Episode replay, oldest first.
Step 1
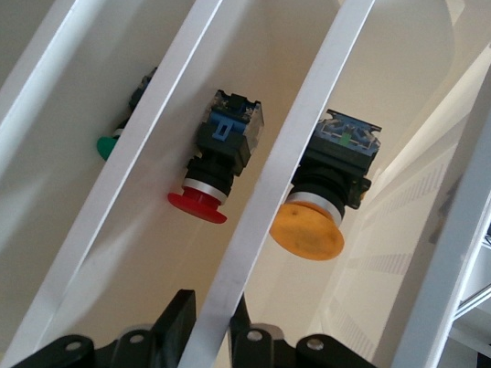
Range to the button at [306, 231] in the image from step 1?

16.7 centimeters

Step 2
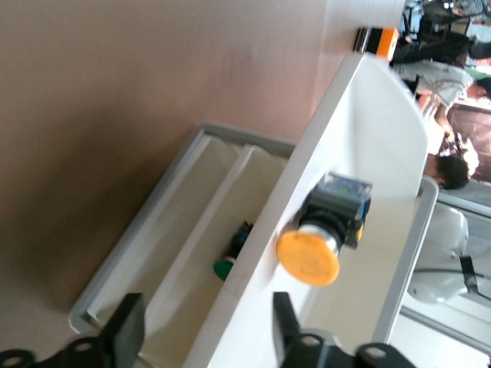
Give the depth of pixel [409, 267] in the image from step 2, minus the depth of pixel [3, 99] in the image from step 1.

16.2 centimeters

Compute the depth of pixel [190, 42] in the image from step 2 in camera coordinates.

40.9 centimeters

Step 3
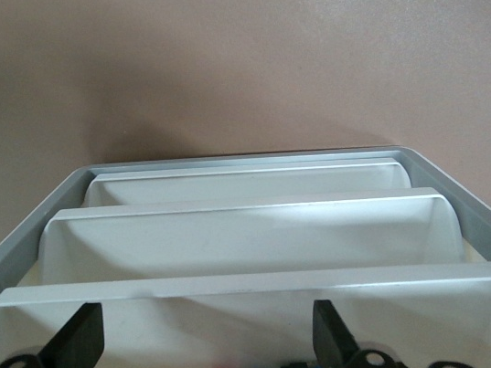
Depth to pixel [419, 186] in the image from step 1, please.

22.6 centimeters

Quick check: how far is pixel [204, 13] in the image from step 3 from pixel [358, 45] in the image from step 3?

11.8 centimeters

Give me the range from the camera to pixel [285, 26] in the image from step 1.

24.1 centimeters

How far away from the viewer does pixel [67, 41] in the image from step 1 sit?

17.6 centimeters

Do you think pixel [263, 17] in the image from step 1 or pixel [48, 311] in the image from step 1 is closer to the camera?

Pixel [48, 311] in the image from step 1

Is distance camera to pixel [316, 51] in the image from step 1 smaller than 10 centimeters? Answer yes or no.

No

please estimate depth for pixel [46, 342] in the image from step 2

36.4 centimeters

